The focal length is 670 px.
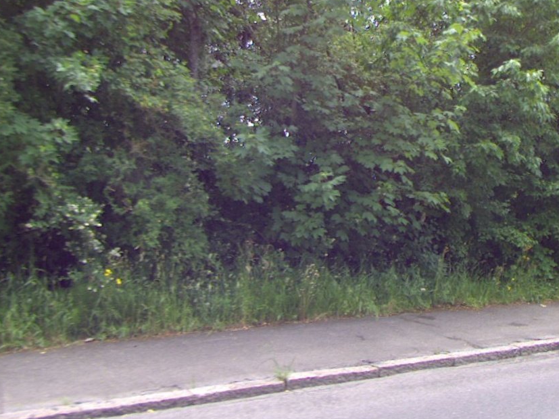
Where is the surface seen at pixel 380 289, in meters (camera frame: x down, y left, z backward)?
(1.04, -1.35, -9.00)

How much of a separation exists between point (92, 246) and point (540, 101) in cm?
607

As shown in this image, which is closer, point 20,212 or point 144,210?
point 144,210

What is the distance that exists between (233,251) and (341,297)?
164 centimetres

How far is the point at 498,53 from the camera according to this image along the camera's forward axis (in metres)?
10.3

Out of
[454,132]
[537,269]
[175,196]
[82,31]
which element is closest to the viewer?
[82,31]

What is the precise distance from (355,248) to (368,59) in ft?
8.41

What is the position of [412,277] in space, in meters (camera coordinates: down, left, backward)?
(0.88, -1.78, -9.00)

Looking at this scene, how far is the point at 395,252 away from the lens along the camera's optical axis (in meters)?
11.1

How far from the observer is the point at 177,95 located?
734 centimetres

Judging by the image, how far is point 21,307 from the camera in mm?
6692

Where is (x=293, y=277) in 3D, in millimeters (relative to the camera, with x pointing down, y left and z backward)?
(818, -168, -8349)

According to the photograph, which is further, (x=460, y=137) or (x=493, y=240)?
(x=493, y=240)

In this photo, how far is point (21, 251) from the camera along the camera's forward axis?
24.5 feet

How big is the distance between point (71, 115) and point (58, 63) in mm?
2183

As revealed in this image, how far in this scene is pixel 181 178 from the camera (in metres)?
7.68

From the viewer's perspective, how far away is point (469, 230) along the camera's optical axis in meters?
10.8

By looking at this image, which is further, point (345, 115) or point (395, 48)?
point (345, 115)

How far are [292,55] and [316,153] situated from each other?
1.26 m

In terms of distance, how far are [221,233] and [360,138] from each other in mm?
2218

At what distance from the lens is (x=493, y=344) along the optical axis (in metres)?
7.11

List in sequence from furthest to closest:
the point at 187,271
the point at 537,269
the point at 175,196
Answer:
the point at 537,269
the point at 187,271
the point at 175,196

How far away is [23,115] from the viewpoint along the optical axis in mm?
6176
